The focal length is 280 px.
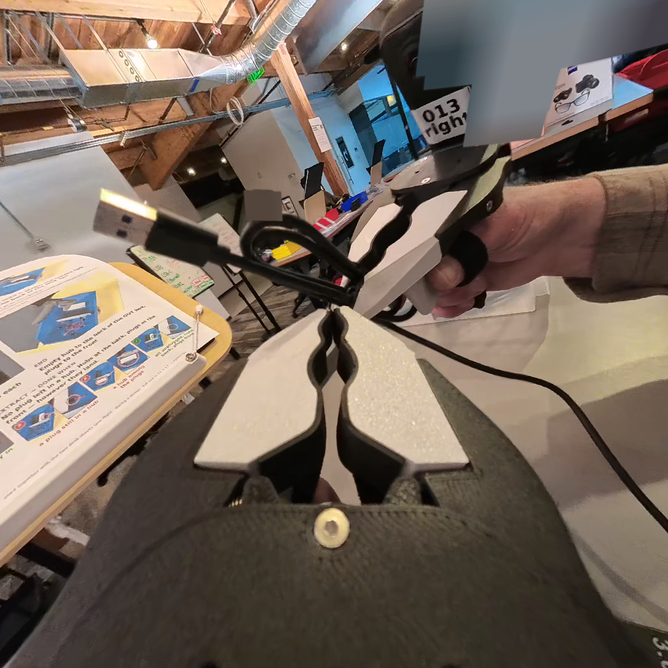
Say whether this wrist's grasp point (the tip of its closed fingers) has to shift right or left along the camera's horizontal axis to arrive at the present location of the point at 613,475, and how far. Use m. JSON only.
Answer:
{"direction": "right", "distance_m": 0.197}

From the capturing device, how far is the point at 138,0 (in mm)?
2489

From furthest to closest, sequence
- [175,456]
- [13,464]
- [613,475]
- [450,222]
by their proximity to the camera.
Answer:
[13,464], [613,475], [450,222], [175,456]

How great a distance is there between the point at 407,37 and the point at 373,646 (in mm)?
235

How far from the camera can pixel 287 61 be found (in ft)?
11.980

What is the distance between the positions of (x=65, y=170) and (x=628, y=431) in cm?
526.8

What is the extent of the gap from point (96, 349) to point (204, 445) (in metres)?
0.327

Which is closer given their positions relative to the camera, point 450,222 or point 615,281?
point 450,222

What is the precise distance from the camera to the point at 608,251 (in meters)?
0.204

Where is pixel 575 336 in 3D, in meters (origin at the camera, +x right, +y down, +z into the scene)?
(0.263, 0.003, 0.304)

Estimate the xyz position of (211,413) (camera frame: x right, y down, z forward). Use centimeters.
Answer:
(-3.3, 2.1, 7.5)

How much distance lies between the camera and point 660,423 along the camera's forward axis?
8.19 inches

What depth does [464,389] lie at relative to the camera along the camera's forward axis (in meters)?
0.320

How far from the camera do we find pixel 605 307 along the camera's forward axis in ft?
1.038

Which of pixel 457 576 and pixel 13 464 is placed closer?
pixel 457 576

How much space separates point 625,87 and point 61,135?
5193mm

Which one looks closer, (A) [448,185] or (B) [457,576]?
(B) [457,576]

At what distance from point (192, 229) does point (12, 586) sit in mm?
3075

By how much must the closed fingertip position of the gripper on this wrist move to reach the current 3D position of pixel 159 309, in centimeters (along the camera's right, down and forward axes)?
(-21.9, -2.0, 21.0)

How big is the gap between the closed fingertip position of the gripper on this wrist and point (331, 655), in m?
0.118

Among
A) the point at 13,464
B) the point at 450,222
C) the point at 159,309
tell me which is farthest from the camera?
the point at 159,309

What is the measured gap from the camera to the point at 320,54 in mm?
3653

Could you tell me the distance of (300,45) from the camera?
3722mm

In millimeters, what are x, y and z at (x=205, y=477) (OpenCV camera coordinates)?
(-28, 31, 61)

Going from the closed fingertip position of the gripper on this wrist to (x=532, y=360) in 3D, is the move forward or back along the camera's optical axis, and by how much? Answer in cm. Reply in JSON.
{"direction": "forward", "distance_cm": 16.3}

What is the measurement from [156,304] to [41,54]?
4214 mm

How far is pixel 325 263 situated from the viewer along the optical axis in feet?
10.422
